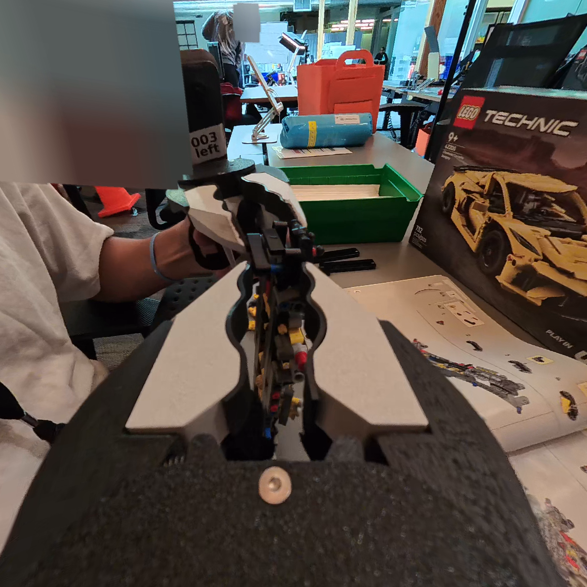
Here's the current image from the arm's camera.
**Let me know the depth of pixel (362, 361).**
Roughly 0.080 m.

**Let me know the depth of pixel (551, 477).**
Roughly 0.267 m.

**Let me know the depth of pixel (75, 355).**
Roughly 0.328 m.

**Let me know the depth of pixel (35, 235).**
Roughly 0.313 m.

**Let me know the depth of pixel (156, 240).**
Roughly 0.336 m.

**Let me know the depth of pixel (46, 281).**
Roughly 0.298 m.

